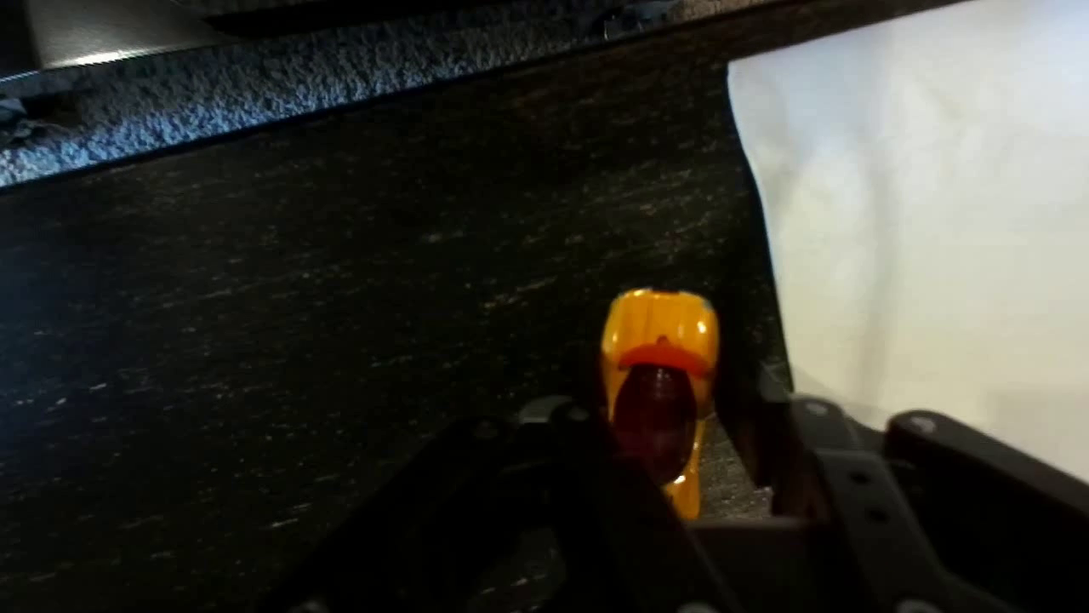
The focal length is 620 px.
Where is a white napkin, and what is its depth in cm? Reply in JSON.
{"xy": [913, 117], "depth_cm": 17.1}
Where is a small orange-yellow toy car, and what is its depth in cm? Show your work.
Position in the image: (659, 339)
Edges: (607, 397), (711, 408)
Size in pixels = √((711 - 607)² + (408 - 397)²) = 105 px
Physical size ≈ 2.6 cm
Depth = focal length × physical size / size in pixels = 620 × 2.6 / 105 = 15.4 cm
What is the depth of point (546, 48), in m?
0.56
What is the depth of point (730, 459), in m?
0.18
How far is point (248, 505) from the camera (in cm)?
18.1
